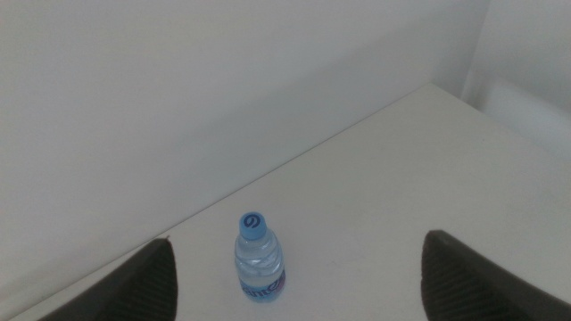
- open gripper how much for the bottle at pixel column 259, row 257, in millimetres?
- I'd say 59 mm.
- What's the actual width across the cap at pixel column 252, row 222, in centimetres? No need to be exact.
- My estimate is 3 cm.
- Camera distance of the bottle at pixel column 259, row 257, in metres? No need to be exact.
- 0.50 m, roughly.
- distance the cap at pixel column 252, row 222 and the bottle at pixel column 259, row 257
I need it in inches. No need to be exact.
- My estimate is 2 in.
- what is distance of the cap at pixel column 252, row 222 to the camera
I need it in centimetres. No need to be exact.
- 49 cm from the camera.
